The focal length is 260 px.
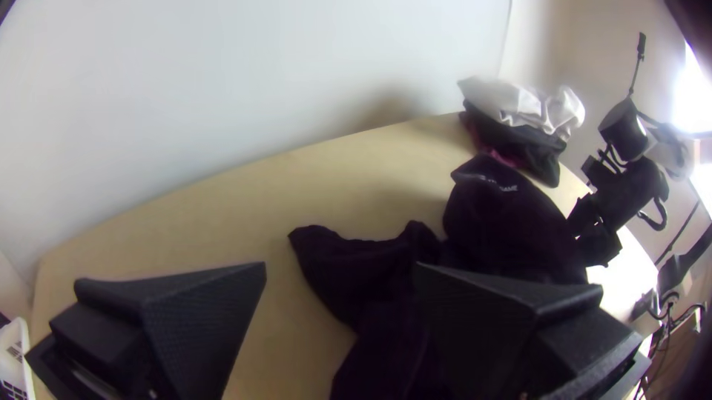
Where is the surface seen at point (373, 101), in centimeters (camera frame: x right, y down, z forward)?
(9.1, -26.7, 62.0)

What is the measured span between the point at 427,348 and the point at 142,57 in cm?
57.6

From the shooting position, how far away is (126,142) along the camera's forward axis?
36.1 cm

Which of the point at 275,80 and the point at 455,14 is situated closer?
the point at 275,80

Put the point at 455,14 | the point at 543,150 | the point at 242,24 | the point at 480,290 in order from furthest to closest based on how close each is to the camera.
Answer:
the point at 455,14
the point at 543,150
the point at 242,24
the point at 480,290

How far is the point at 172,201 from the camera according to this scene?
36.3 centimetres

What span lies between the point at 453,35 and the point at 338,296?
768 mm

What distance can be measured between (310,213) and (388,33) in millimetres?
476

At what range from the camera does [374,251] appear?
0.251 m

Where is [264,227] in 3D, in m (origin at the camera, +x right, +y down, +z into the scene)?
(-0.098, 0.031, 0.331)

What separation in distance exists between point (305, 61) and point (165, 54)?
0.281 meters

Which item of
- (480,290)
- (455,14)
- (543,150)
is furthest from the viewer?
(455,14)

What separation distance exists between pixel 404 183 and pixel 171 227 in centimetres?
36.9

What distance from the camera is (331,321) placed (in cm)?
24.4

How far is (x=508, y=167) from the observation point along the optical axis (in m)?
0.269

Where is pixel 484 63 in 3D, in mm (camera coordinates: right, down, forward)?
(536, -519, 719)

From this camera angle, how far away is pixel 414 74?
2.043ft

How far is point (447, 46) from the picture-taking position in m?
0.604

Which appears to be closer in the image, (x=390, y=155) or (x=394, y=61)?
(x=390, y=155)

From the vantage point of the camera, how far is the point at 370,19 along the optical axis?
1.510 ft

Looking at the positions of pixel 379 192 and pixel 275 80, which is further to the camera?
pixel 275 80

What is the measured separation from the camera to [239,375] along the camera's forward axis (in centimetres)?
19.5

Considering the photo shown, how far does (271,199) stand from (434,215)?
240mm
